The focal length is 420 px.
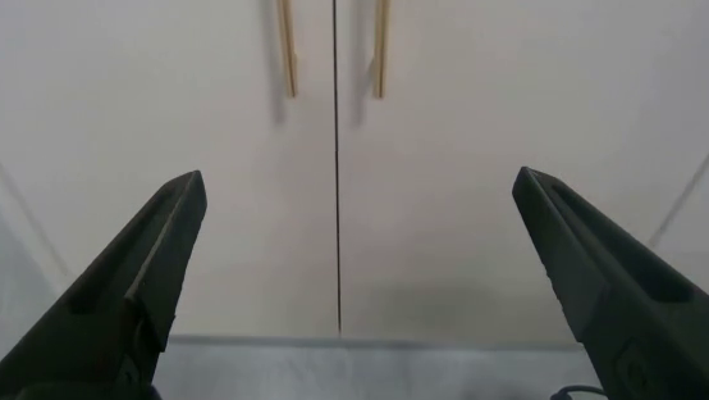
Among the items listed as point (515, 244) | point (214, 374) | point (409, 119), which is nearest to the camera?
point (409, 119)

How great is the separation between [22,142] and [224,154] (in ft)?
0.721

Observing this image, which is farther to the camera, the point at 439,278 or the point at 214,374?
the point at 214,374

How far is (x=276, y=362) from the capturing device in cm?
80.5

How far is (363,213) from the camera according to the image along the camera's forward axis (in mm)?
521

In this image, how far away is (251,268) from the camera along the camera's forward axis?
0.581 m

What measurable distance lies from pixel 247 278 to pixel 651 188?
0.541 meters

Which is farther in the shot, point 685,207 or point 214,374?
point 214,374

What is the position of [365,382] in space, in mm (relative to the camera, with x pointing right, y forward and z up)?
(21, 786, -348)

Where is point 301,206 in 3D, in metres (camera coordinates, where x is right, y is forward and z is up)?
(-0.065, 0.506, -0.006)

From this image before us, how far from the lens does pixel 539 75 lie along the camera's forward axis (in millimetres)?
408

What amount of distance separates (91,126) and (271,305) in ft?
1.196

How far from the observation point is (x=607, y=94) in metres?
0.425

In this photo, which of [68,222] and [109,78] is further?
[68,222]

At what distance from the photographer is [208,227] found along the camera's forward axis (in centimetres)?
52.4

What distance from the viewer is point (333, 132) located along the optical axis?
0.439 metres

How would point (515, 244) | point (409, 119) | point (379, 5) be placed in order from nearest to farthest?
point (379, 5)
point (409, 119)
point (515, 244)

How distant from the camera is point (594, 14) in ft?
1.221

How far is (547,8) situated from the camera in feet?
1.201

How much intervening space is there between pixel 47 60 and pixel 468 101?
0.408 metres

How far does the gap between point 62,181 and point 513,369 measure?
2.705 feet

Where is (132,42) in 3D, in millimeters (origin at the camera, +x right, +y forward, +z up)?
(-203, 365, 144)

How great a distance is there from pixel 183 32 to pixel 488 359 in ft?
2.568
